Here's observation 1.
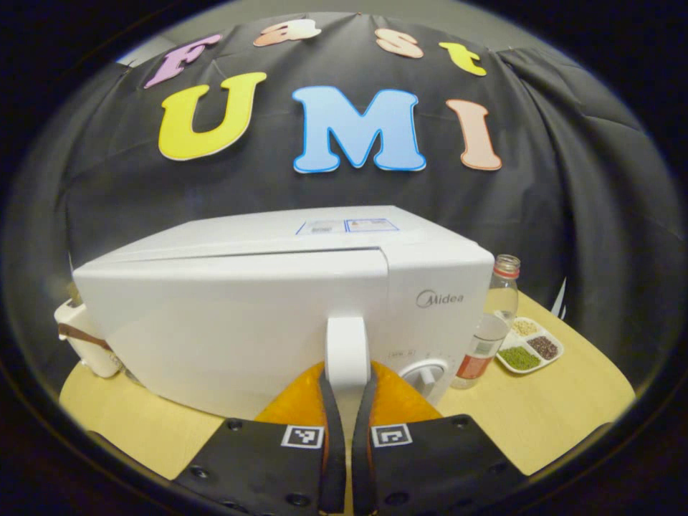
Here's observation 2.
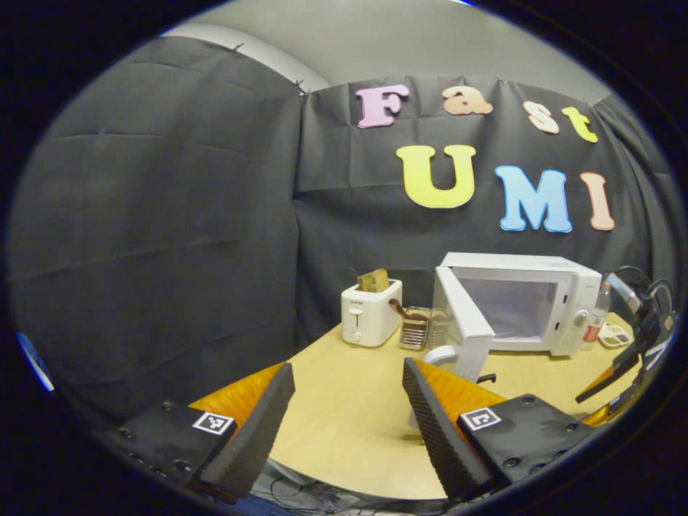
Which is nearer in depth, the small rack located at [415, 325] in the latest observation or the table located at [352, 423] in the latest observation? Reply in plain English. Of the small rack located at [415, 325] in the latest observation and the table located at [352, 423] in the latest observation, the camera is closer to the table.
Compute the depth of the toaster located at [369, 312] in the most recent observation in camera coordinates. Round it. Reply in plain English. The z-distance from the camera to the toaster located at [369, 312] in the most recent observation is 59 centimeters.
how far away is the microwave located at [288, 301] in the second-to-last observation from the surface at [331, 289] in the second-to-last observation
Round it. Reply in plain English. The microwave located at [288, 301] in the second-to-last observation lies at a distance from the surface at [331, 289] in the second-to-last observation of about 3 centimeters.
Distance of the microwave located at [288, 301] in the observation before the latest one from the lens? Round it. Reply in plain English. Measured from the camera, the microwave located at [288, 301] in the observation before the latest one is 13 centimeters away.
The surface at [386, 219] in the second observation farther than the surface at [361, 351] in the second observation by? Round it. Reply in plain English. The camera's distance to the surface at [386, 219] in the second observation is greater than its distance to the surface at [361, 351] in the second observation by 38 centimeters.
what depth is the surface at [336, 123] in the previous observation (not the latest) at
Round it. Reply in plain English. From the look of it, the surface at [336, 123] in the previous observation (not the latest) is 53 centimeters from the camera.
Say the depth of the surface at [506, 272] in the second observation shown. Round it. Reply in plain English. Relative to the camera, the surface at [506, 272] in the second observation shown sits at a depth of 44 centimeters.
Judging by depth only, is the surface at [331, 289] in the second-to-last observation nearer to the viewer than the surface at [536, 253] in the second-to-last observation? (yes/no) Yes.
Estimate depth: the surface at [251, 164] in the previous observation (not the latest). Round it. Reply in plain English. Seen from the camera, the surface at [251, 164] in the previous observation (not the latest) lies at a depth of 53 centimeters.
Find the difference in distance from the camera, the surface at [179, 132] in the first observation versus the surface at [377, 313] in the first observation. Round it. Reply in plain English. From the camera, the surface at [179, 132] in the first observation is more distant than the surface at [377, 313] in the first observation by 30 centimeters.
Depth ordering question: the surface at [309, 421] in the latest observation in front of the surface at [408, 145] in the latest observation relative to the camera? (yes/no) Yes.
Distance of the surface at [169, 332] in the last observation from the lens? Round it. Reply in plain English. Looking through the camera, the surface at [169, 332] in the last observation is about 50 centimeters away.
